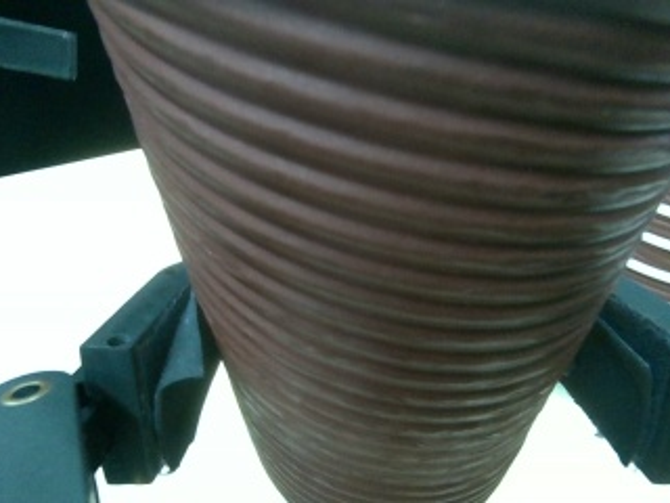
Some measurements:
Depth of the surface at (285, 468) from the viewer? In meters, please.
Approx. 0.08 meters.
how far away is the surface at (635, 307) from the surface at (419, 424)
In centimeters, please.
Approx. 4 centimeters.
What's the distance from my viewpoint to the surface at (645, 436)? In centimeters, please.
Approx. 7 centimeters.
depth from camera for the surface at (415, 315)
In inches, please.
Approx. 2 inches.
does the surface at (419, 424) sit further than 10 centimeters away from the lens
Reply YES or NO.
NO.
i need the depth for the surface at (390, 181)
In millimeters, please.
Approx. 40 millimeters.
